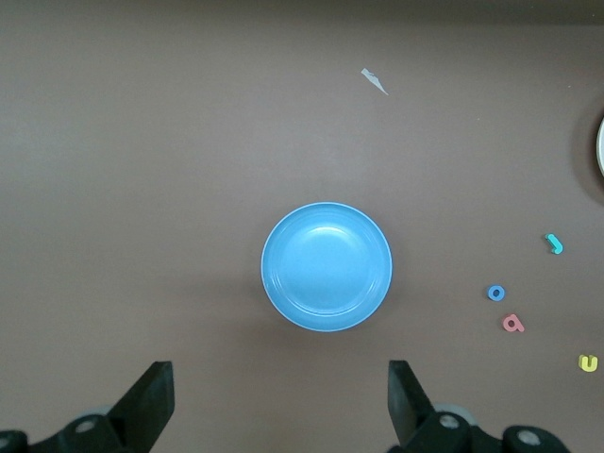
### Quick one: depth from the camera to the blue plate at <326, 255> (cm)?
Roughly 56.7 cm.

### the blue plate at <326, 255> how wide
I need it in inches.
Close to 7.7 in.

